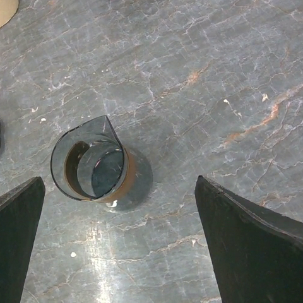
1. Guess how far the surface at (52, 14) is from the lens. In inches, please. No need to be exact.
About 18 in.
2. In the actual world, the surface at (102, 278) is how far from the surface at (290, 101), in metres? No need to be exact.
About 0.33 m.
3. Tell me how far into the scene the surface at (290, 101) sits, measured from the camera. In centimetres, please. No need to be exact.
About 36 cm.
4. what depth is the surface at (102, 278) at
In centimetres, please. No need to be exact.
About 34 cm.
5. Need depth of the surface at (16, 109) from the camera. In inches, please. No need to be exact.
About 16 in.
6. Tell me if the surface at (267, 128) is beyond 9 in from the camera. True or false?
True.
